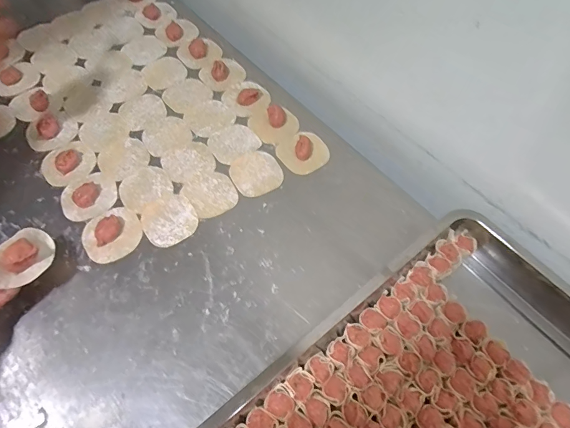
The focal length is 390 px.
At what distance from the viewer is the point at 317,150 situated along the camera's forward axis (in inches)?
24.91

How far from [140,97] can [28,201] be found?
0.252 meters

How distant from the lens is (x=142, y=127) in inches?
25.80

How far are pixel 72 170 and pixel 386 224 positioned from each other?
488 mm

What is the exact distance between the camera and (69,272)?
20.89 inches

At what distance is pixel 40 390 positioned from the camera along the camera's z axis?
17.80 inches

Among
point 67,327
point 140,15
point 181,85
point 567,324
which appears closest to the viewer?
point 67,327

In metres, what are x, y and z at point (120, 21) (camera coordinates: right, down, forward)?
(-0.325, -0.381, 0.769)

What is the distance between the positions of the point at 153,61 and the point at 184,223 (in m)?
0.356

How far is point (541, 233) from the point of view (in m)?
0.514

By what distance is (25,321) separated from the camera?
1.601 feet

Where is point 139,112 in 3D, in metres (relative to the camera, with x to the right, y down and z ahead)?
(-0.251, -0.174, 0.669)

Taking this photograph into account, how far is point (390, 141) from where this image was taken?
23.64 inches

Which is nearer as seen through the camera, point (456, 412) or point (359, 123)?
point (456, 412)

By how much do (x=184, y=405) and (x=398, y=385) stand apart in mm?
249

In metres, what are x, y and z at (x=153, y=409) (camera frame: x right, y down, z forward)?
(-0.151, 0.225, 0.446)

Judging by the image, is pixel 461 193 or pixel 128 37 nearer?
pixel 461 193

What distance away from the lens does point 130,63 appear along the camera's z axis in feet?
2.363

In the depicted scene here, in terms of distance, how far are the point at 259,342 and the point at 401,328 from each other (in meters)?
0.177

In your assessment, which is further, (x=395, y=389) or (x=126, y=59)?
(x=126, y=59)

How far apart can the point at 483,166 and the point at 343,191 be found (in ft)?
0.638

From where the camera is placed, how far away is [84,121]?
0.658 m

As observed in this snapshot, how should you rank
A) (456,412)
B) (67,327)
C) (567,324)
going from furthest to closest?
(567,324), (67,327), (456,412)
